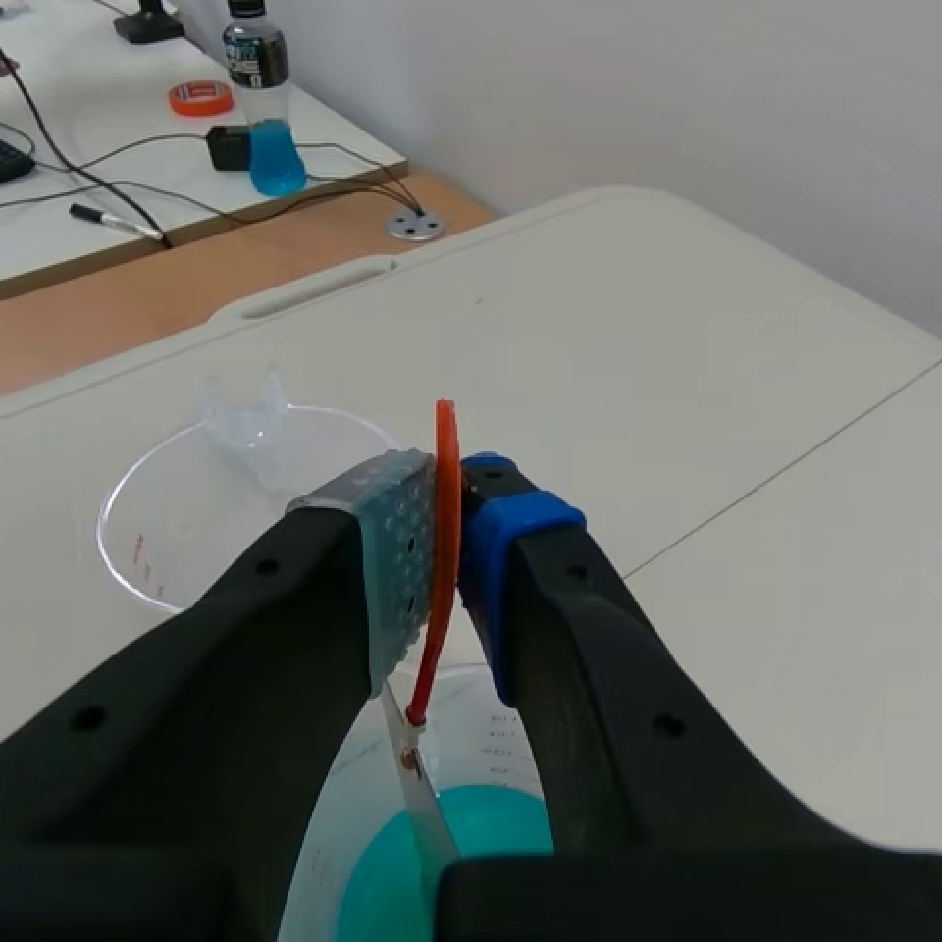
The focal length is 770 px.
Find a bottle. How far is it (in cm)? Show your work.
Position in the image: (258, 59)
Edge pixels: (238, 101), (287, 93)
Size in pixels = √((287 − 238)² + (101 − 93)²) = 50 px
True size ≈ 5.9 cm
Distance = focal length × true size ÷ size in pixels = 770 × 5.9 ÷ 50 = 90.9 cm
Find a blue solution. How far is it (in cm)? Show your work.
Position in the image: (279, 175)
Edge pixels: (277, 120), (277, 195)
Size in pixels = 195 − 120 = 75 px
True size ≈ 8.9 cm
Distance = focal length × true size ÷ size in pixels = 770 × 8.9 ÷ 75 = 91.4 cm
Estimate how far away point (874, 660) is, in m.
0.306
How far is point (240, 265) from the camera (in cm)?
88.0
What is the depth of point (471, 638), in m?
0.301
